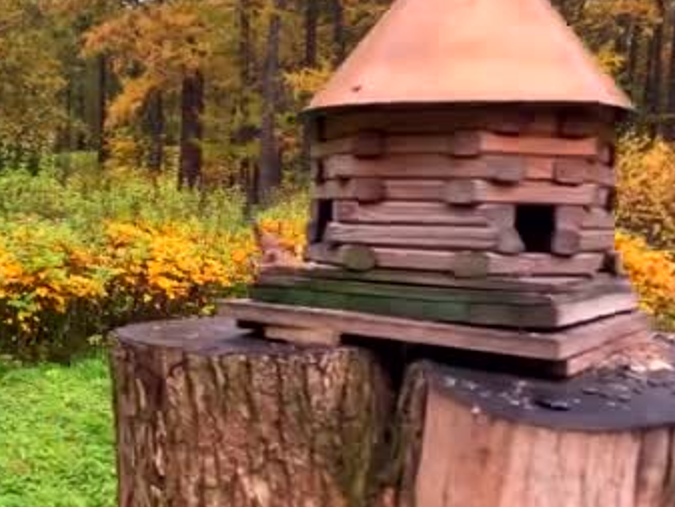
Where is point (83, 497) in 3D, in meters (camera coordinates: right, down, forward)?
(-1.22, 1.18, 4.24)

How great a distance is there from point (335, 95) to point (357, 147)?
0.12m

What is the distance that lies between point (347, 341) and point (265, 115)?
1350 cm

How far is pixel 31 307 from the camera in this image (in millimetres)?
6812

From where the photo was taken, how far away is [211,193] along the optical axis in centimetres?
1329

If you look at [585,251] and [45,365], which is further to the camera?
[45,365]

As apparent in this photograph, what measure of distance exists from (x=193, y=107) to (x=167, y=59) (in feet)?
6.35

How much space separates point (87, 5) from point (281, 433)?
1768cm

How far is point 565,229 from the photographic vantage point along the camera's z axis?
6.46ft

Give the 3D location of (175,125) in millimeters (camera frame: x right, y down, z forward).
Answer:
(-5175, -4099, 28713)

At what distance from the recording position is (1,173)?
12994 mm

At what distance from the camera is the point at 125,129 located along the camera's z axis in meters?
25.9

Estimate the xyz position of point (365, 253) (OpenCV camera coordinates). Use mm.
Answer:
(57, 0, 1940)

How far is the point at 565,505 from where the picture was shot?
1.55 metres

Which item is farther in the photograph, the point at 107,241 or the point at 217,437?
the point at 107,241

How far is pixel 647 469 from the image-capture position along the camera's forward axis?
5.12 feet

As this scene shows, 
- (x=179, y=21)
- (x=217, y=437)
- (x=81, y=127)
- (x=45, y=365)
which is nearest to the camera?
(x=217, y=437)

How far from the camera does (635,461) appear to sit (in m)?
1.55

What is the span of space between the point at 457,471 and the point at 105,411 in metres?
4.36

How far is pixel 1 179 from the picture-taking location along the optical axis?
37.0ft

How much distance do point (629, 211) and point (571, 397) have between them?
9.74 meters

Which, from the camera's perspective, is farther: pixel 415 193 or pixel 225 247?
pixel 225 247

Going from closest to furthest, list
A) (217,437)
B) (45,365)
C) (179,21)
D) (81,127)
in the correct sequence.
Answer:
(217,437) → (45,365) → (179,21) → (81,127)
